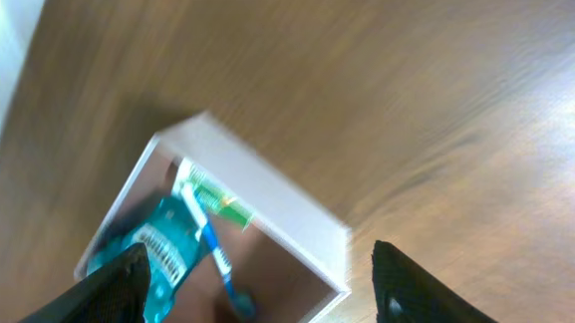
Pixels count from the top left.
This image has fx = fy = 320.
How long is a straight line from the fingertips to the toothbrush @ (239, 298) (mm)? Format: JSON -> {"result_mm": 327}
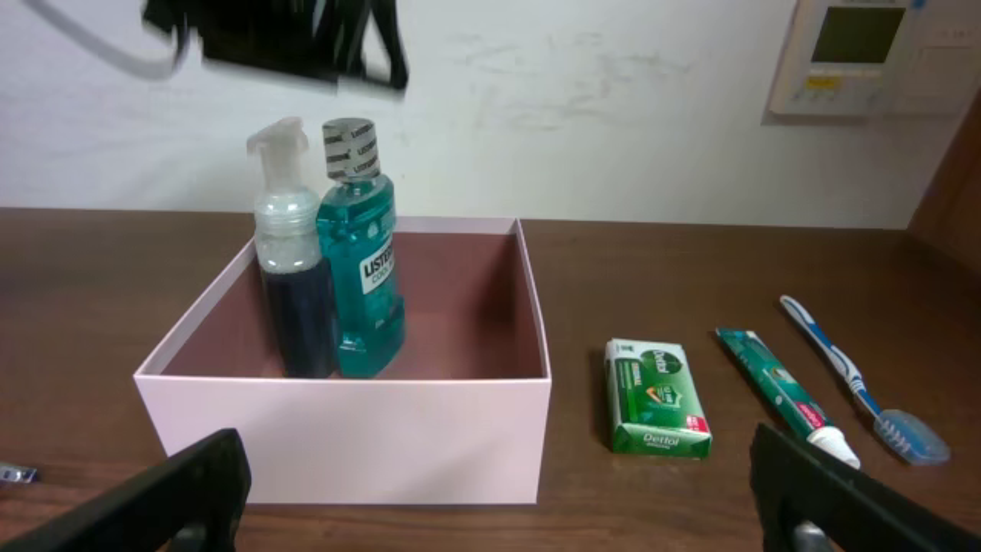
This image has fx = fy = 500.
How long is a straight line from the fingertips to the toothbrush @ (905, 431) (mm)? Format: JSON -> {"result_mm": 351}
